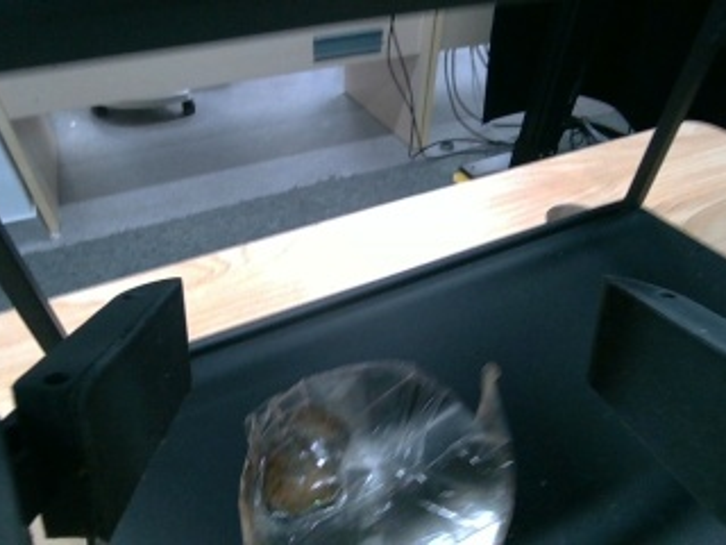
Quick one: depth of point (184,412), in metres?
around 0.234 m

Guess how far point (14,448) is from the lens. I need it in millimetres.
around 59 mm

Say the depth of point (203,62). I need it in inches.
around 50.3 in

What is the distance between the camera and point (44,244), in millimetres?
around 1295 mm

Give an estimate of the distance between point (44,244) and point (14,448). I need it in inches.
around 58.8 in

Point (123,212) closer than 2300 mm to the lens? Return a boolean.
true

